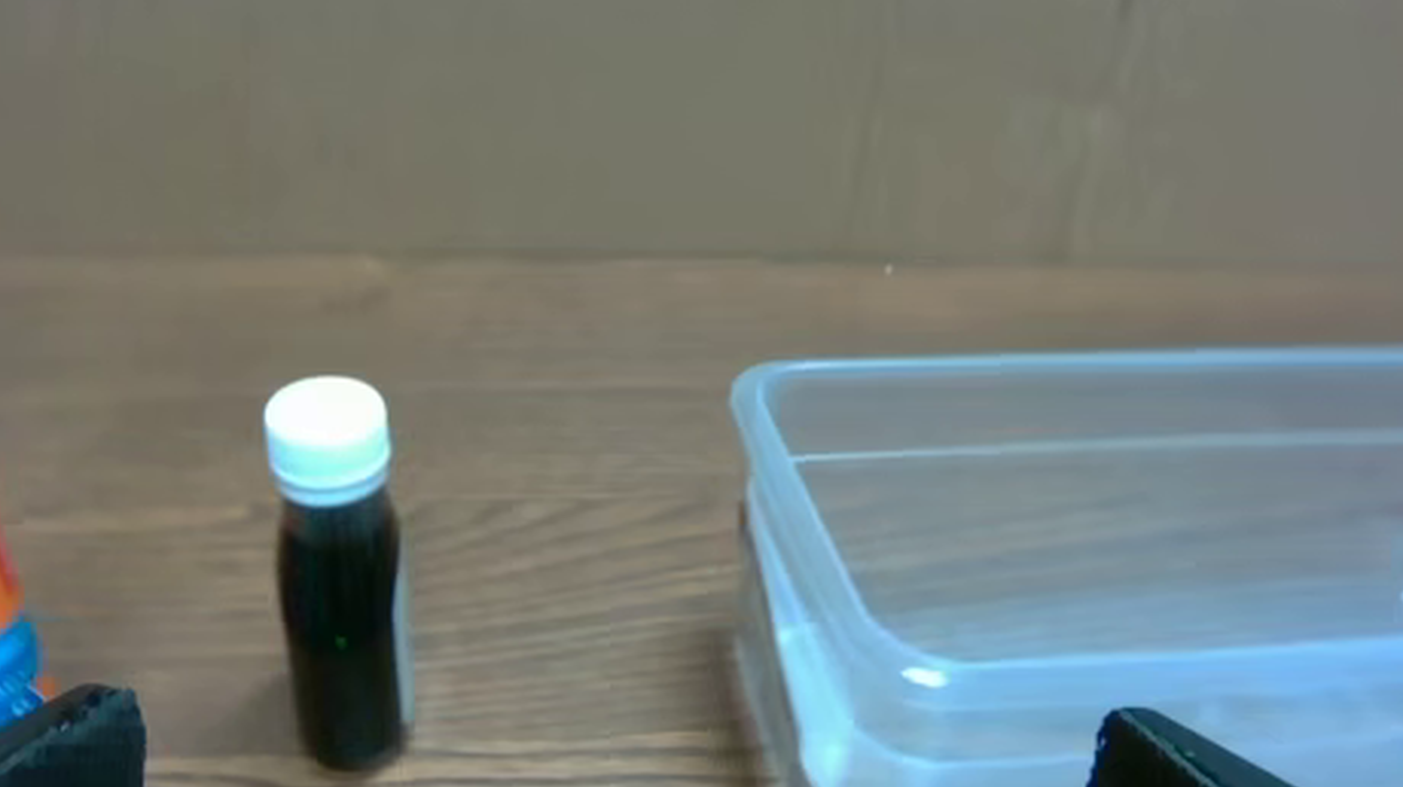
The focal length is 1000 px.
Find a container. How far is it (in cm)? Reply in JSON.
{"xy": [1252, 541], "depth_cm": 36.0}
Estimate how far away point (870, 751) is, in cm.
21.2
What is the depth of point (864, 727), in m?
0.208
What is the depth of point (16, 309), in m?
0.524
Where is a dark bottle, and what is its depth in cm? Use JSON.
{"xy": [343, 578], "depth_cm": 25.5}
